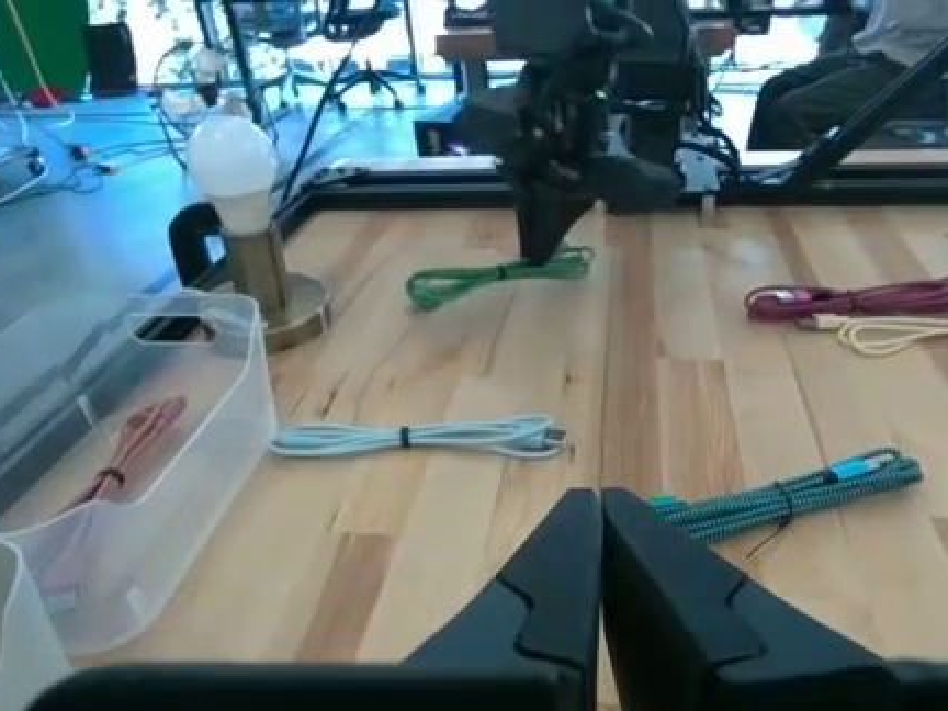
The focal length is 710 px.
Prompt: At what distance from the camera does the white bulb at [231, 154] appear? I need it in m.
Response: Maybe 0.466 metres.

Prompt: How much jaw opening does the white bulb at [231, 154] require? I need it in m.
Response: I'd put it at 0.055 metres.

